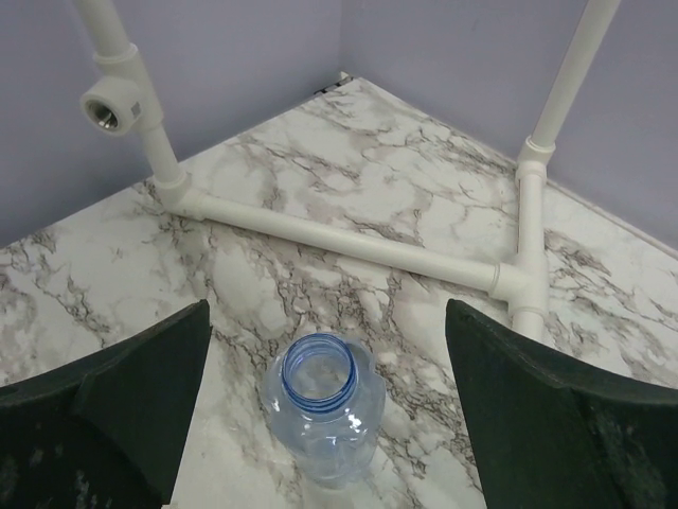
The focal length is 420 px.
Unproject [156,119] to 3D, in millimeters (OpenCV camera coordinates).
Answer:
(-162, -120, 358)

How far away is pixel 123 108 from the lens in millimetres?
318

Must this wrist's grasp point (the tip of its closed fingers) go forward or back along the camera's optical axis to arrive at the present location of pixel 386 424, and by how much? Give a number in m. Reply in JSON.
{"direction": "forward", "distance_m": 0.173}

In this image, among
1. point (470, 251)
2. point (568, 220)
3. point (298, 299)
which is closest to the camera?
point (298, 299)

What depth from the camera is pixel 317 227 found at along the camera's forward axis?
410 mm

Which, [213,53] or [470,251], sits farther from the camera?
[213,53]

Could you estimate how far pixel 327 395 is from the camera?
0.165 m

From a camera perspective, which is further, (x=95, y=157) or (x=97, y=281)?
(x=95, y=157)

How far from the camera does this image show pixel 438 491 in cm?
29.4

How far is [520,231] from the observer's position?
0.420m

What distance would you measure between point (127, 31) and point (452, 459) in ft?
1.632

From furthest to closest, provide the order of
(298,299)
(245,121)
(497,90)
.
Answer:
(245,121)
(497,90)
(298,299)

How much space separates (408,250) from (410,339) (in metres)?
0.084

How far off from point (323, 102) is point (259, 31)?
0.124 meters

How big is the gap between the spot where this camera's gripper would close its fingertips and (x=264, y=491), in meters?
0.211

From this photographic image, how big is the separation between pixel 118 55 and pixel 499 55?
392 millimetres

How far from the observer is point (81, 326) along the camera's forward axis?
14.55 inches

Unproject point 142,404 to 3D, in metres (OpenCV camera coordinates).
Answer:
(-0.049, 0.036, 0.100)

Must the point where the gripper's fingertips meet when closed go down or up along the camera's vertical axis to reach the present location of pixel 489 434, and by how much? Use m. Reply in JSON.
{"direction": "down", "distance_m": 0.025}

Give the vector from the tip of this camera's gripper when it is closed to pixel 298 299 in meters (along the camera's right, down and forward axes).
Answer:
(-0.036, 0.020, 0.242)

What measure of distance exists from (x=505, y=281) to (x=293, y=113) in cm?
37.0

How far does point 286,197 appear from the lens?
0.473 metres

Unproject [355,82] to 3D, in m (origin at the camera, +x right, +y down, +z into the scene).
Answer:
(0.020, -0.267, 0.631)

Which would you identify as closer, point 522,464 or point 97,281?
point 522,464

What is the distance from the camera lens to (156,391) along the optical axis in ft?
0.351

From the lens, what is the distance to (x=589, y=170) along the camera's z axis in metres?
0.464

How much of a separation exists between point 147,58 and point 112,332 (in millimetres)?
294
